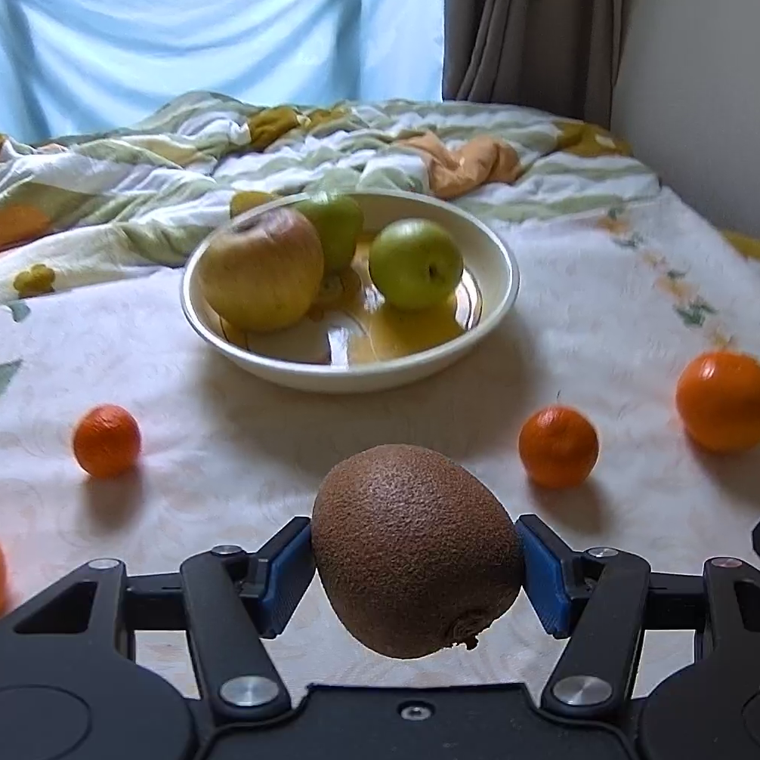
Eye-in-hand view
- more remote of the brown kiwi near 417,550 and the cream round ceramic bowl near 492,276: cream round ceramic bowl
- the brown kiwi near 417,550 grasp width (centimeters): 4.6
